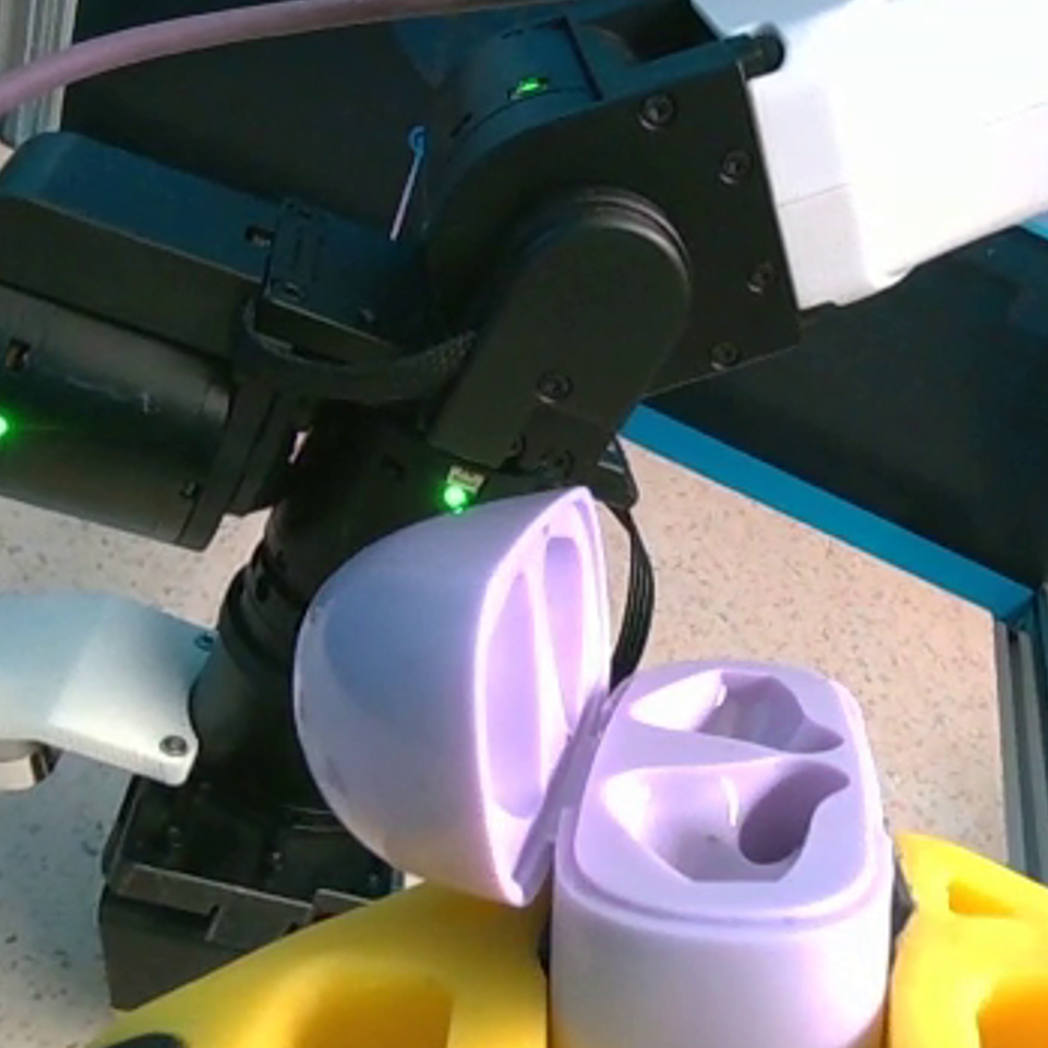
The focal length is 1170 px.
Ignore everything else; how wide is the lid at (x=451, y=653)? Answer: 2.2 centimeters
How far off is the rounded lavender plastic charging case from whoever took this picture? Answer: 7.4 centimeters
